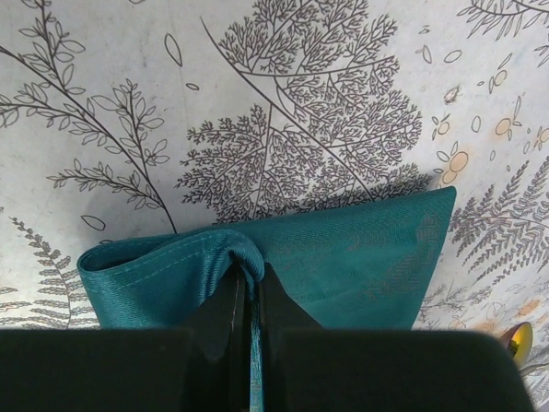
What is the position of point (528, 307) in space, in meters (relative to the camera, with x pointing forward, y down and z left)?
(0.320, 0.081, -0.202)

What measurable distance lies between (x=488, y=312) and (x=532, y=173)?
0.423 feet

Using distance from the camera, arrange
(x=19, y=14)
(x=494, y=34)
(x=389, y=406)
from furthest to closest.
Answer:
(x=494, y=34)
(x=19, y=14)
(x=389, y=406)

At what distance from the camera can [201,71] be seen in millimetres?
112

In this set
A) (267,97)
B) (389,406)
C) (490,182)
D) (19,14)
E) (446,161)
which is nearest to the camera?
(389,406)

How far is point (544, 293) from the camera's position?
31.6 centimetres

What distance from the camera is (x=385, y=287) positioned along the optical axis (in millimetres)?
189

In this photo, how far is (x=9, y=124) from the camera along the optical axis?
0.326 ft

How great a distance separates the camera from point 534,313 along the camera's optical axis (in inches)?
13.21

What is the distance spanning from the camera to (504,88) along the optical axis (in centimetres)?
16.6

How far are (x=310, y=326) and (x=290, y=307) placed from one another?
0.45 inches

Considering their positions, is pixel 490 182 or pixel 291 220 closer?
pixel 291 220

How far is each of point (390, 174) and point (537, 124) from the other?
81mm

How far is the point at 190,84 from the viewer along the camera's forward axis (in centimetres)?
11.3

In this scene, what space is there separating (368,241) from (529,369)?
0.37 metres

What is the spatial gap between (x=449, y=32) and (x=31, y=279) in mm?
164

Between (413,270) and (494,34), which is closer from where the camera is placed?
(494,34)

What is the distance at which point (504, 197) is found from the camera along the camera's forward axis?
21.3 centimetres

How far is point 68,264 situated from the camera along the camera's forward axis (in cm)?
12.9

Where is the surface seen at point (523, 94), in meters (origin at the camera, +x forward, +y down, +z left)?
(0.172, -0.047, -0.106)

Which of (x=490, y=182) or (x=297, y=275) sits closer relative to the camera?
(x=297, y=275)

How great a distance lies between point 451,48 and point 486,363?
0.452ft

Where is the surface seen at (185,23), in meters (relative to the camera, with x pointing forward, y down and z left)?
(0.103, -0.048, 0.023)
